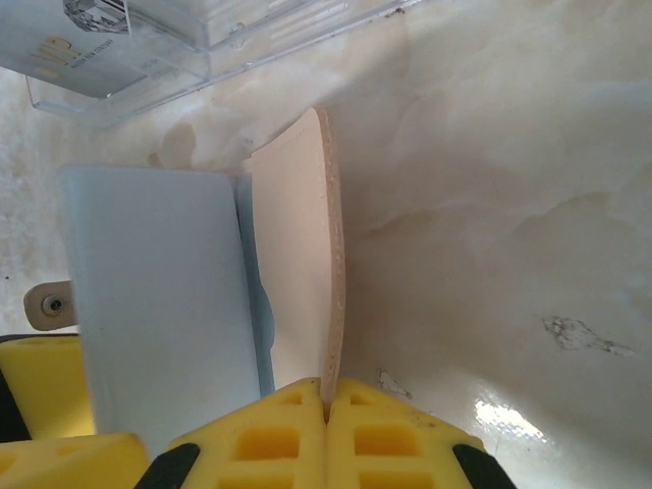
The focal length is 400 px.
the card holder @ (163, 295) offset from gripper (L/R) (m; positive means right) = -0.046
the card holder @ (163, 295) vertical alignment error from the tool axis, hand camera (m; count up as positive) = 0.012
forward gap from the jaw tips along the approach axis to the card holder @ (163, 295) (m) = 0.027
